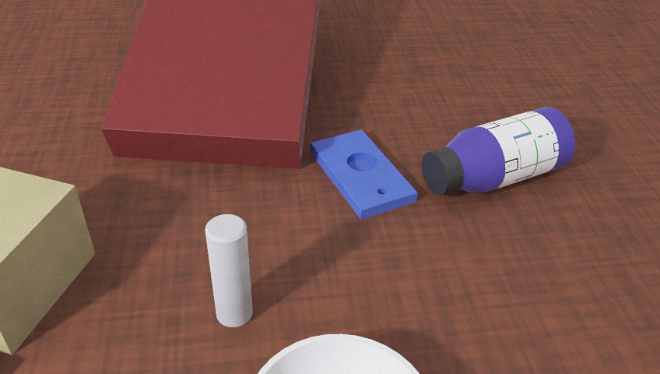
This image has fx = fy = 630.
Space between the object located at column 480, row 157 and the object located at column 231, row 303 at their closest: 146 mm
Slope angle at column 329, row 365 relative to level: 53 degrees
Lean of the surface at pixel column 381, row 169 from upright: 90 degrees
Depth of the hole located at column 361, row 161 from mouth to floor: 6 mm
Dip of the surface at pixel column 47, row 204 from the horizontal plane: 0 degrees
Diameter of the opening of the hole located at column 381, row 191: 6 mm
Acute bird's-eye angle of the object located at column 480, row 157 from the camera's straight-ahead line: 62 degrees
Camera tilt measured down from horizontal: 40 degrees
